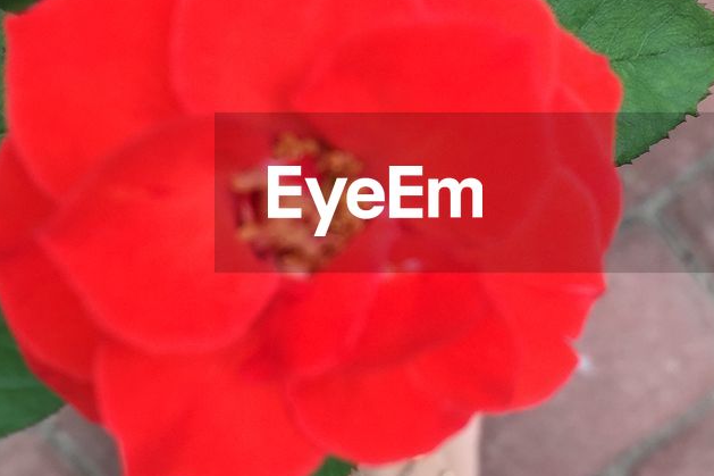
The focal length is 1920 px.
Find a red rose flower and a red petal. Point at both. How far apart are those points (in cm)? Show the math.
Red rose flower: pixel (267, 289), depth: about 24.8 cm
Red petal: pixel (429, 68), depth: about 24.7 cm
Gap across the image: about 3.5 cm
Depth gap = 24.8 - 24.7 = 0.1 cm
Total distance = sqrt(gap across the image^2 + depth gap^2) = sqrt(3.5^2 + 0.1^2) = 3.5 cm
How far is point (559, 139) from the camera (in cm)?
25.3
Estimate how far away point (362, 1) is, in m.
0.245
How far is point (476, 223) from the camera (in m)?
0.254
